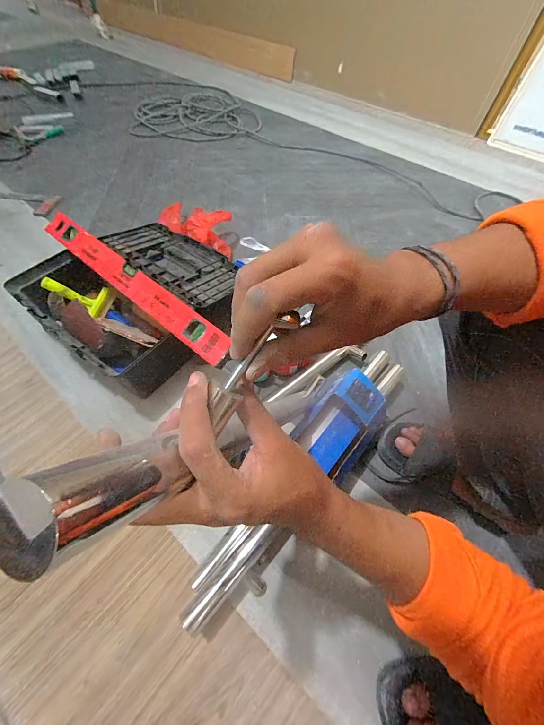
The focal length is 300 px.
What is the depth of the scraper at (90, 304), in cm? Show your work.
Opposite edges: (43, 278), (106, 314)
Real size: about 17.4 cm
Size in the image = sqrt((106 - 43)^2 + (314 - 278)^2) = 73 px
Distance = focal length * real size / size in the image = 300 * 17.4 / 73 = 71.5 cm
